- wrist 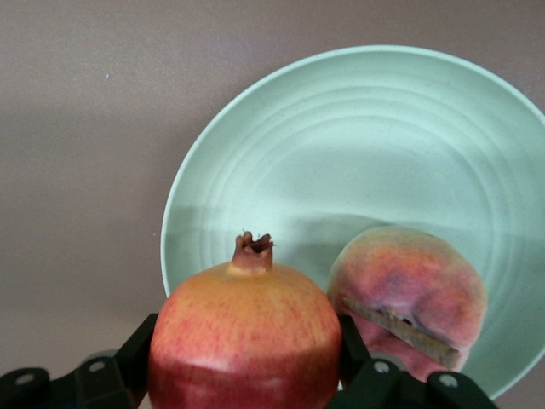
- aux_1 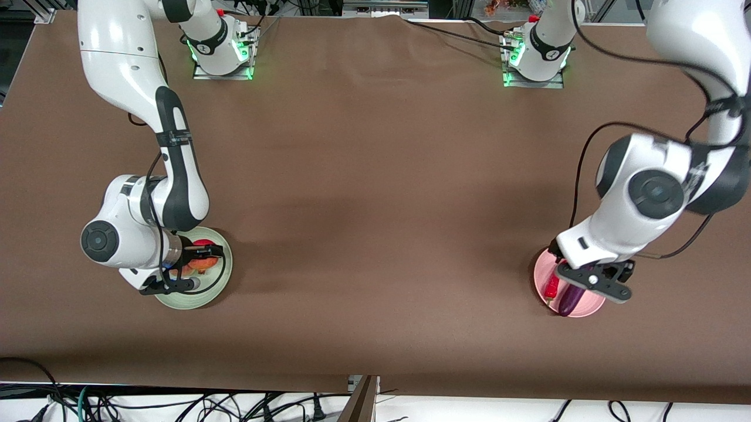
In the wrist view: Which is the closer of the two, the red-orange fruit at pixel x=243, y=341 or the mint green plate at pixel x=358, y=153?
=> red-orange fruit
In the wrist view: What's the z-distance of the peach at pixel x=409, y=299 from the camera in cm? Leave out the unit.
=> 15.3
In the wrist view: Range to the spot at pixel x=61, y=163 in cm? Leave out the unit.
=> 20.6
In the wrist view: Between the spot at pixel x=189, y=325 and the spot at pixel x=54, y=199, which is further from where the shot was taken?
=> spot at pixel x=54, y=199
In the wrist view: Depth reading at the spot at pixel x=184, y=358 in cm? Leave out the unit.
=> 10.4
